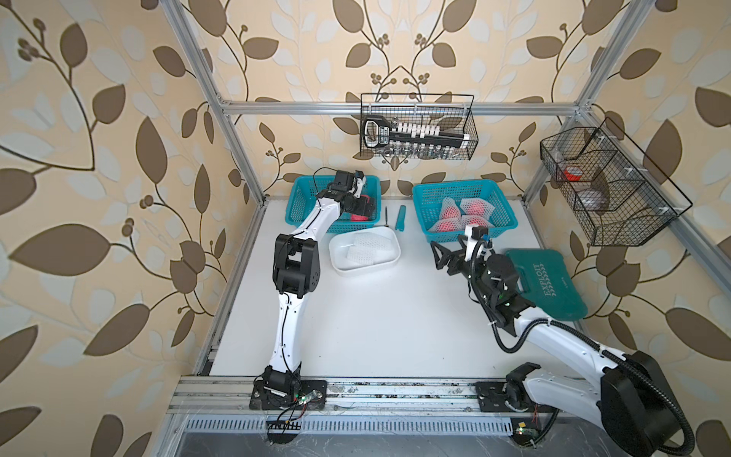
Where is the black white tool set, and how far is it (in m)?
(378, 131), 0.851 m
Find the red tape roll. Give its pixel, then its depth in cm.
(572, 174), 82.5 cm
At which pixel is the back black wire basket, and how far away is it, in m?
(393, 125), 0.819 m
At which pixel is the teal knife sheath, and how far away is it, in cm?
(399, 225), 114.0 cm
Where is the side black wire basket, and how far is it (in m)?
(619, 196), 0.745 m
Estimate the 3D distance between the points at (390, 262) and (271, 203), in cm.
61.9
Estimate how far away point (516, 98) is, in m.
0.93
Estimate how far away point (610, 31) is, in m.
0.78
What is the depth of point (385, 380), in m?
0.79
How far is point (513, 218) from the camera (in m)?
1.02
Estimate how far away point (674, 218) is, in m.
0.61
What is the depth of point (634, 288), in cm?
75.1
